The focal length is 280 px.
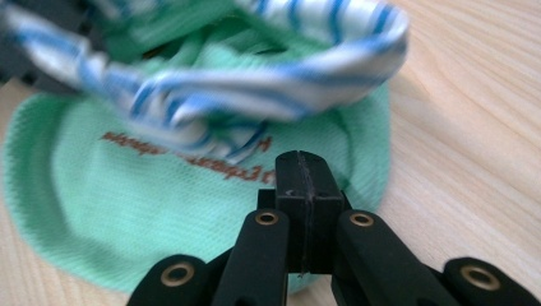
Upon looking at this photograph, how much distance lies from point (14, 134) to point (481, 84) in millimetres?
213

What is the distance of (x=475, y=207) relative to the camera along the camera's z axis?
0.109 m

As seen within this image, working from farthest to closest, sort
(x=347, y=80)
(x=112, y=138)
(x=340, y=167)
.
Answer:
(x=112, y=138) > (x=340, y=167) > (x=347, y=80)

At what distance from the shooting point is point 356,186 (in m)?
0.097

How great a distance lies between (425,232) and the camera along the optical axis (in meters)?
0.108

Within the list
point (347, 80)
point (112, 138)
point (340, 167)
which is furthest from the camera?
point (112, 138)

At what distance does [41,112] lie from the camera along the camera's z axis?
0.415 feet

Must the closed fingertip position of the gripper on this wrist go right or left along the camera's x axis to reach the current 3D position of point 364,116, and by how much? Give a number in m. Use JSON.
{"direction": "right", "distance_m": 0.027}

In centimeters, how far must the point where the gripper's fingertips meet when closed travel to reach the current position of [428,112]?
7.2

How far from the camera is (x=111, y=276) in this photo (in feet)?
0.311

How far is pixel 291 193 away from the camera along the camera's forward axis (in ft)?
0.245

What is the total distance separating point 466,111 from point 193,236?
0.130m

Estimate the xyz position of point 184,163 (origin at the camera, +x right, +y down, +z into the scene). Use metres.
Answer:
(-0.034, 0.004, 0.110)

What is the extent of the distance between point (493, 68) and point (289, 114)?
125 mm

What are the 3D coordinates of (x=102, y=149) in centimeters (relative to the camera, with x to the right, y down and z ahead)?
(-7.4, -0.2, 12.3)

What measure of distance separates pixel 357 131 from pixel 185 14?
10.4 centimetres

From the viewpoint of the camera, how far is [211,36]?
0.147 m

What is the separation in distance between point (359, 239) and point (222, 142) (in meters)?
0.056

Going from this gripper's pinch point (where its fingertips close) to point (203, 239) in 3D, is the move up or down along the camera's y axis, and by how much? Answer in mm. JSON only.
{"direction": "down", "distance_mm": 21}

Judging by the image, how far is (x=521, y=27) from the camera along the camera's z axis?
14.1cm

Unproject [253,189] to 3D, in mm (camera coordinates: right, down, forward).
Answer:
(-6, 13, 100)

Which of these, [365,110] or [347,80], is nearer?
[347,80]

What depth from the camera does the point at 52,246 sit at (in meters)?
0.102

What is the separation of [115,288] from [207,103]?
0.241 ft

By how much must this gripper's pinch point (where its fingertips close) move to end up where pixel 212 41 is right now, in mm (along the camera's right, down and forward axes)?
(-39, -67, 33)

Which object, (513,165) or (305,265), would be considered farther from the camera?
(513,165)

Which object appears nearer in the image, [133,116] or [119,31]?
[133,116]
